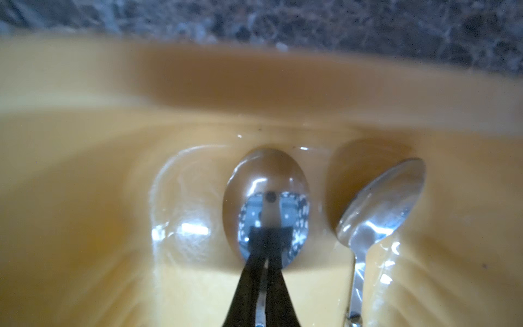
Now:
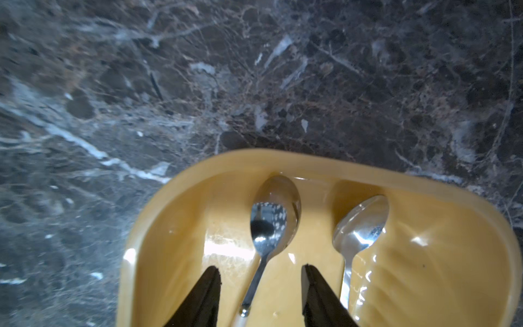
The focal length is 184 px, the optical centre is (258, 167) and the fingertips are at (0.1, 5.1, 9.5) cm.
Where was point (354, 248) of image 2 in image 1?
[367, 240]
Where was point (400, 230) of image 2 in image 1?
[440, 206]
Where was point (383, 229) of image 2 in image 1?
[412, 208]
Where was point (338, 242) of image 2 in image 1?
[345, 233]
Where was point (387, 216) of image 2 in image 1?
[420, 189]
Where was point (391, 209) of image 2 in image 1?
[427, 177]
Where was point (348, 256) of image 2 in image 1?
[359, 251]
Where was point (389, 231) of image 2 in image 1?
[423, 210]
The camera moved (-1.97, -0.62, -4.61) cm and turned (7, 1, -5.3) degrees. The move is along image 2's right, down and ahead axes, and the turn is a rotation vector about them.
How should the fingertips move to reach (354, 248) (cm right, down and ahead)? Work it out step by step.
In image 1: (367, 240)
Lens distortion: small
Corrected for the turn = (367, 240) rotated by (-7, -1, 5.3) degrees = (361, 277)
Disparity in y = 277 - 248 = 29 px
Pixels from centre = 277 - 167 = 110 px
Depth = (focal length * move down - pixels from centre * move ahead) / disparity = (184 * (-0.62) - 110 * (-4.61)) / 29 = (-114.08 - (-507.1)) / 29 = 393.02 / 29 = 13.6 cm
Right of the camera: about 7.1 cm
Down from the camera: about 5.6 cm
From the fingertips = (right, down, depth) - fingertips = (7.1, 5.6, 13.6) - (0.1, 5.1, 9.5) = (7.0, 0.5, 4.1) cm
Between the fingers? no
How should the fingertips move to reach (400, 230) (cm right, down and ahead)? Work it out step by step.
In image 1: (440, 206)
Lens distortion: small
Corrected for the turn = (440, 206) rotated by (-7, -1, 5.3) degrees = (435, 246)
Disparity in x = 435 - 400 = 35 px
Pixels from centre = 435 - 258 = 177 px
Depth = (focal length * move right - pixels from centre * move ahead) / disparity = (184 * (-1.97) - 177 * (-4.61)) / 35 = (-362.48 - (-815.97)) / 35 = 453.49 / 35 = 13.0 cm
Right of the camera: about 10.1 cm
Down from the camera: about 4.1 cm
From the fingertips = (right, down, depth) - fingertips = (10.1, 4.1, 13.0) - (0.1, 5.1, 9.5) = (10.0, -1.0, 3.5) cm
Between the fingers? no
